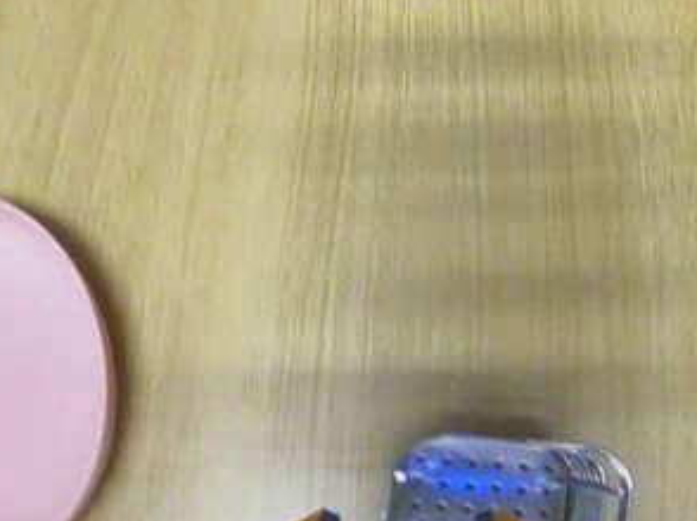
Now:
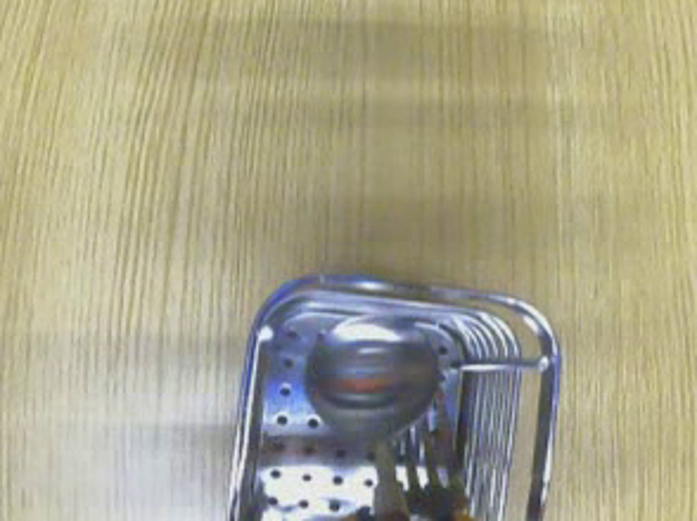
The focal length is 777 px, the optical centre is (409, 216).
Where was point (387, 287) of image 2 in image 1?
[503, 431]
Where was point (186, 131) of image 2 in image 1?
[328, 283]
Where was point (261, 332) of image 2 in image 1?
[398, 466]
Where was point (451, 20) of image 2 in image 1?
[555, 171]
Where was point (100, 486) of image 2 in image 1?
out of view
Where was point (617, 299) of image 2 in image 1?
out of view
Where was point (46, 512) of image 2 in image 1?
out of view
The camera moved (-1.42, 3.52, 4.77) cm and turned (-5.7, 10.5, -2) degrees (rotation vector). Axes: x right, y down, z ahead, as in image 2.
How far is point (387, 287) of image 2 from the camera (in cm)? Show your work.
In image 1: (503, 431)
Lens distortion: too large to triangulate
Estimated depth ≈ 27.7 cm
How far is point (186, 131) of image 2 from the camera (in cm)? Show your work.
In image 1: (328, 283)
Lens distortion: too large to triangulate
Estimated depth ≈ 28.7 cm
